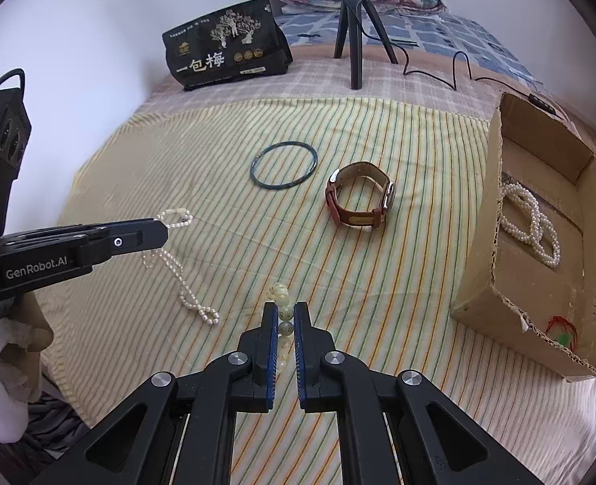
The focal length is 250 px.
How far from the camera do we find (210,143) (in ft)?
0.942

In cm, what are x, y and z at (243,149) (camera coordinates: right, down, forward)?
(-6.1, -10.7, 26.7)

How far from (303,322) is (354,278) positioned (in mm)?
86

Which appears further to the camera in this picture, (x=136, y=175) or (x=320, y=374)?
(x=136, y=175)

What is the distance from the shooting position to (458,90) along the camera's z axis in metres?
0.273

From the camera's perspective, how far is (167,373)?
0.063m

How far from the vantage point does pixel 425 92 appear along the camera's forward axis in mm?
275

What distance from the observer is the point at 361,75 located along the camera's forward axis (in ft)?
0.990

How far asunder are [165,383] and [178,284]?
15.7 cm

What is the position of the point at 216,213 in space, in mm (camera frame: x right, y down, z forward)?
(-78, -28, 229)

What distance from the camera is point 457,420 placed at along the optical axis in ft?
0.144

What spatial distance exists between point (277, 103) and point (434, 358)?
335 millimetres

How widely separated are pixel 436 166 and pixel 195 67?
0.438 metres

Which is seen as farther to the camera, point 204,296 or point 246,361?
point 204,296

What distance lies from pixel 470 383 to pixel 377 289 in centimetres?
10.3

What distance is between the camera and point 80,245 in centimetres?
7.5

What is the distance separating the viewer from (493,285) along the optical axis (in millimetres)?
96

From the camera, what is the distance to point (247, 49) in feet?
1.066

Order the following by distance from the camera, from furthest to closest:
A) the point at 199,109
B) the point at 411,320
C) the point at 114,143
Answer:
the point at 114,143
the point at 199,109
the point at 411,320

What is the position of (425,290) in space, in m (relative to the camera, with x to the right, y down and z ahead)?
(0.093, 0.034, 0.161)

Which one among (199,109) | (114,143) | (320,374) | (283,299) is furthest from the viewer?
(114,143)

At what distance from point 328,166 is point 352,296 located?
0.126m

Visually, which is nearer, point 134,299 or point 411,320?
point 411,320
